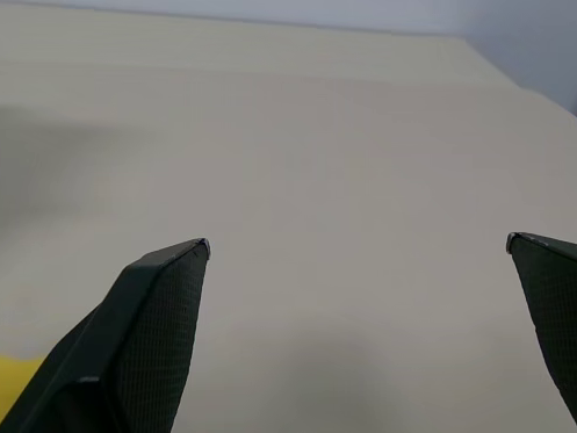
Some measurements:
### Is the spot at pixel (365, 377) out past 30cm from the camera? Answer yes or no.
No.

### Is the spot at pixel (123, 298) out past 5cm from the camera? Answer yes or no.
Yes.

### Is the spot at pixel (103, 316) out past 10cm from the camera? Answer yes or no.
No.

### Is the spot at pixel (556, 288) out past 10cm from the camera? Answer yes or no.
No.

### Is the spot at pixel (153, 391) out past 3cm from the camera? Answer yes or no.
Yes.

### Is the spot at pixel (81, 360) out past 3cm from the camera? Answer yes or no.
Yes.

